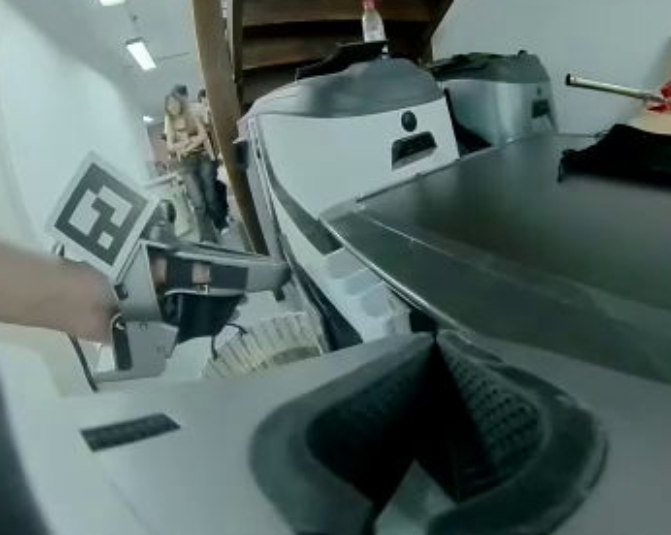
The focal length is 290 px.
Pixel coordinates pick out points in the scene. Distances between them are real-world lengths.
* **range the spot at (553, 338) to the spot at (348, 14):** 1684 mm
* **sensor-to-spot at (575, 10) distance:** 662 mm
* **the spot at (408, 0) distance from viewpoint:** 1223 mm
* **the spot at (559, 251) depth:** 167 mm
